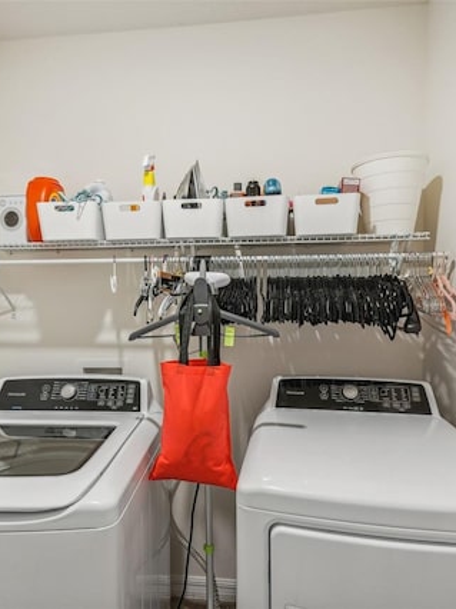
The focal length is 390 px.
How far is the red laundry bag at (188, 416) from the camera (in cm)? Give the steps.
Opposite edges: (193, 359), (193, 482)
Real span ≈ 37.3 cm
Span in pixels = 482 − 359 = 123 px
Distance = focal length × real span / span in pixels = 390 × 37.3 / 123 = 118.3 cm
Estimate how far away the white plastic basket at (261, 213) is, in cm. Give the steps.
Opposite edges: (225, 217), (289, 215)
Real span ≈ 23.4 cm
Span in pixels = √((289 − 225)² + (217 − 215)²) = 64 px
Distance = focal length × real span / span in pixels = 390 × 23.4 / 64 = 142.6 cm
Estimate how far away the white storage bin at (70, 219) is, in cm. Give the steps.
Opposite edges: (39, 222), (102, 221)
Real span ≈ 24.8 cm
Span in pixels = √((102 − 39)² + (222 − 221)²) = 63 px
Distance = focal length × real span / span in pixels = 390 × 24.8 / 63 = 153.5 cm
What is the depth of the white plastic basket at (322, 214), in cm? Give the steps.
Opposite edges: (293, 215), (360, 213)
Real span ≈ 24.4 cm
Span in pixels = √((360 − 293)² + (215 − 213)²) = 67 px
Distance = focal length × real span / span in pixels = 390 × 24.4 / 67 = 142.0 cm
